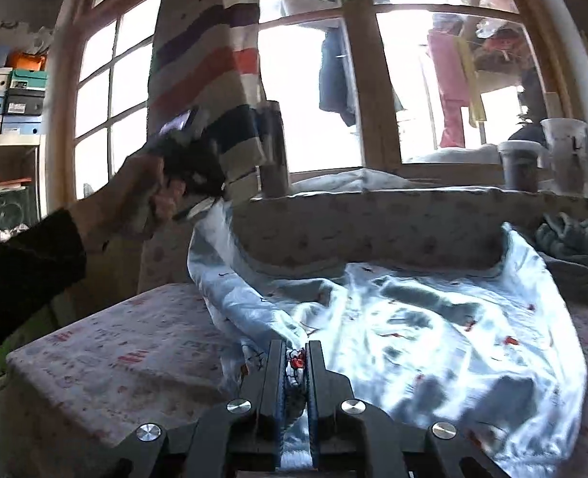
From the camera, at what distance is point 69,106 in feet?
3.207

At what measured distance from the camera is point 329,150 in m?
1.125

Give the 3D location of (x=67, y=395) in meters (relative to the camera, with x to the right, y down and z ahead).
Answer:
(-0.197, 0.126, 0.171)

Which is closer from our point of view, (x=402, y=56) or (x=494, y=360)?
(x=494, y=360)

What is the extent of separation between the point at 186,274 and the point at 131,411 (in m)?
0.538

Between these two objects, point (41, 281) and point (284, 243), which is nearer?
point (41, 281)

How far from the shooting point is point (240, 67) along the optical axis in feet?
1.660

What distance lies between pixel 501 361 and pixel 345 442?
0.163m

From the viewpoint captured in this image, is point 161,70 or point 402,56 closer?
point 161,70

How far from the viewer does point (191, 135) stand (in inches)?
12.36

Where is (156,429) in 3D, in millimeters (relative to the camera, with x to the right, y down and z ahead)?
(-36, 48, 59)

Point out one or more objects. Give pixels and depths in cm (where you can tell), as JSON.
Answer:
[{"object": "pants", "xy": [415, 333], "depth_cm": 22.9}, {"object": "patterned bed", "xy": [122, 362], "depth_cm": 23.3}, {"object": "sleeve", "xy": [6, 275]}, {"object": "striped hanging cloth", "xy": [208, 69], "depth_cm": 45.2}]

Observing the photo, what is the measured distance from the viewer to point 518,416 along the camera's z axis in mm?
111

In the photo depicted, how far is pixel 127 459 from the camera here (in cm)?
4.6

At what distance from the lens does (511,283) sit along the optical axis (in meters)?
0.329

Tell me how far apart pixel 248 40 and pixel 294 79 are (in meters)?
0.599

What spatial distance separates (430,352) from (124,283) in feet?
3.535

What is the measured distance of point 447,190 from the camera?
50.2 cm
